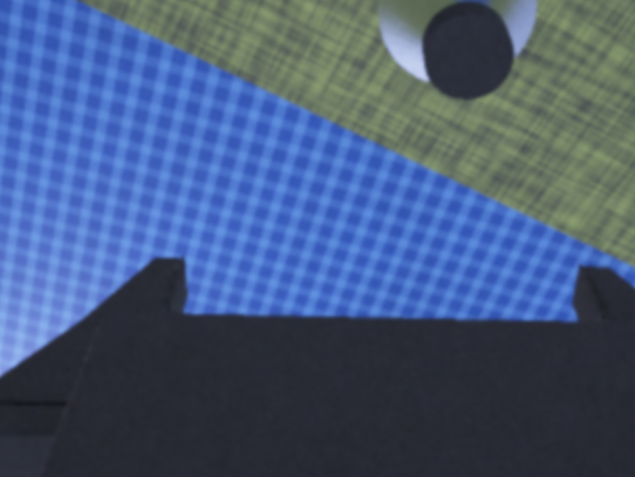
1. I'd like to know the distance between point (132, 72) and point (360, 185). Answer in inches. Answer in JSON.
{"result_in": 5.4}
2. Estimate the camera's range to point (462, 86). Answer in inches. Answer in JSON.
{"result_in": 11.7}
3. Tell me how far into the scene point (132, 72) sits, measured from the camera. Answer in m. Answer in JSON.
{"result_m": 0.471}
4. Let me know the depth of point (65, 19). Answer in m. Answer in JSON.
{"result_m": 0.458}
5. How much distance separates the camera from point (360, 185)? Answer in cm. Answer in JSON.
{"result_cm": 50.0}
